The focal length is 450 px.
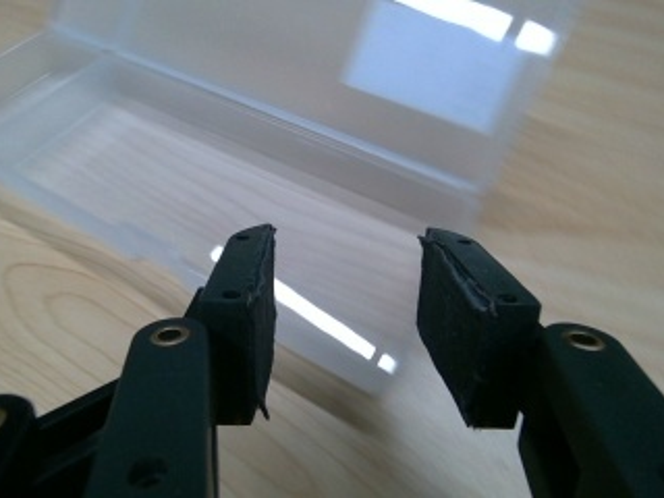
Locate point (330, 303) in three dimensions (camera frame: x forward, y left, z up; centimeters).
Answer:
(14.8, 0.1, -1.8)

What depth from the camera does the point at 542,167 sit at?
194mm

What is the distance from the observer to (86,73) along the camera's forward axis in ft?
0.695

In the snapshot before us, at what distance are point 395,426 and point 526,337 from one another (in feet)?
0.225

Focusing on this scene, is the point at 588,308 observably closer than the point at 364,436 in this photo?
No

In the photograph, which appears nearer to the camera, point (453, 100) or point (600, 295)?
point (600, 295)

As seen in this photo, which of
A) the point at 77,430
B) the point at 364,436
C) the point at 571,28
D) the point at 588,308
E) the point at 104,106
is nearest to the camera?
the point at 77,430

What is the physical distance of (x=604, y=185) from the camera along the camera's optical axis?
19.1 cm

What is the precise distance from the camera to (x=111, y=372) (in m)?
0.130

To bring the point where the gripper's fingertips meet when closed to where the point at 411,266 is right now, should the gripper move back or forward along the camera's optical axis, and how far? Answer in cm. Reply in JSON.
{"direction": "forward", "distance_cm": 4.7}

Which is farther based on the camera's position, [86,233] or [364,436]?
[86,233]

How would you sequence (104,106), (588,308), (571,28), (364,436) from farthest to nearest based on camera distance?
(571,28)
(104,106)
(588,308)
(364,436)

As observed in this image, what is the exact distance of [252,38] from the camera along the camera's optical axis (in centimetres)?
23.7

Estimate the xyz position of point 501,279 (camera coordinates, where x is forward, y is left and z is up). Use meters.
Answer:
(0.077, -0.028, -0.005)

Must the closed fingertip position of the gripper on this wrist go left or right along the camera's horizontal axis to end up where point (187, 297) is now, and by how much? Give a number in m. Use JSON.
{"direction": "left", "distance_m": 0.051}

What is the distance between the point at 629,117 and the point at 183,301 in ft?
0.712

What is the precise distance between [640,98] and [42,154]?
276 millimetres

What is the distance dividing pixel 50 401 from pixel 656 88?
11.57 inches

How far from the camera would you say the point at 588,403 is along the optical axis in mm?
56

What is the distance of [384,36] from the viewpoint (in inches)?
9.62

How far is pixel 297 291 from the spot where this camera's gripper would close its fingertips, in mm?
41

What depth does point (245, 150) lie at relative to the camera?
0.188 metres

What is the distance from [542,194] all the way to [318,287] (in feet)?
0.332

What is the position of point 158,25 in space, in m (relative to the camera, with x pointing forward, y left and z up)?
(0.239, 0.094, 0.121)

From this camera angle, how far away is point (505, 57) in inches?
9.47

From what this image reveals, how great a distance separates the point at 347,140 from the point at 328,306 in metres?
0.081

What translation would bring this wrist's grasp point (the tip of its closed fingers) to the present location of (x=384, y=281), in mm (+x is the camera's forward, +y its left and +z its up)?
(43, -14, -5)
